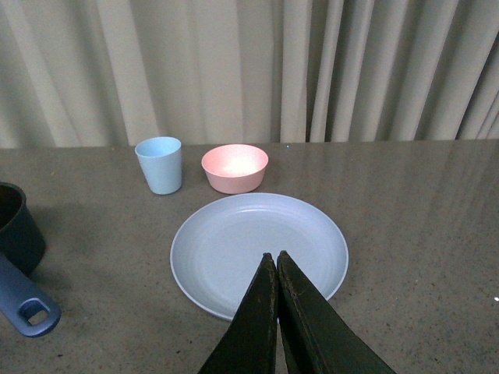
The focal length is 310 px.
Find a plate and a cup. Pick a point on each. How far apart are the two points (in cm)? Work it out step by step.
Plate: pixel (219, 247), depth ≈ 41.7 cm
Cup: pixel (161, 169), depth ≈ 50.1 cm
Difference across the image ≈ 15.0 cm
Depth difference = 50.1 − 41.7 = 8.4 cm
Distance = √(difference across the image² + depth difference²) = √(15.0² + 8.4²) = 17.2 cm
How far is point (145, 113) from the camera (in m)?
0.653
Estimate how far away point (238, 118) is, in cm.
66.2
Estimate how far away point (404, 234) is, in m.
0.445
